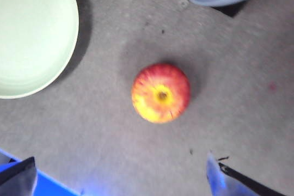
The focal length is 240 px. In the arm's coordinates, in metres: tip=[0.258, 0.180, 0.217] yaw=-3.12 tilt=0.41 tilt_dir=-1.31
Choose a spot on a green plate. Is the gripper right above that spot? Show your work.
Green plate: at (13, 38)
Going straight down, the gripper lands at: (137, 139)
Gap right in the image ≈ -0.176 m
Gap up in the image ≈ 0.139 m
Image right, in the arm's axes = (cos(yaw), sin(yaw)) = (cos(-3.12), sin(-3.12)) = (-1.000, -0.022)
Image up, in the arm's axes = (-sin(yaw), cos(yaw)) = (0.022, -1.000)
Move = gap right × image right + gap up × image up = -0.176 × (-1.000, -0.022) + 0.139 × (0.022, -1.000) = (0.179, -0.135) m
New position = tip + move = (0.258, 0.180) + (0.179, -0.135) = (0.437, 0.045) m
Distance to move = √(0.179² + (-0.135)²) = 0.224 m
Lined up (within 0.02 m)? 0.224 ≥ 0.02, so no
